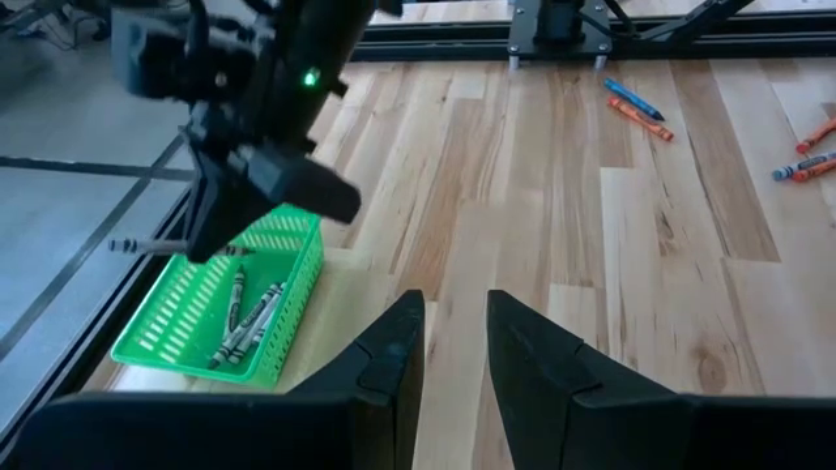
**Question:** Give the grey crayon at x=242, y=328's location relative to the fingertip point as (x, y, z) in centimetres; axes follow the camera with x right, y up, z backward.
**Answer:** (-15.6, -5.4, -23.5)

